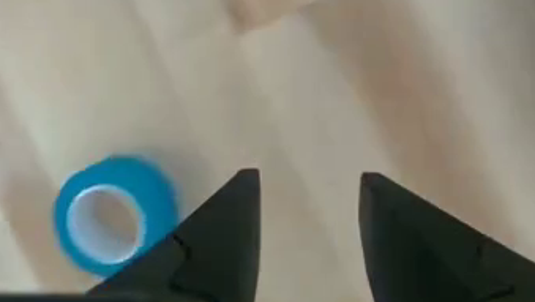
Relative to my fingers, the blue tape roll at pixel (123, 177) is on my left.
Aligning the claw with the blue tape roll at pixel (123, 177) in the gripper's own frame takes 8.2 cm to the left and 7.2 cm down.
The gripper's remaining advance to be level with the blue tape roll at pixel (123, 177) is 13.7 cm.
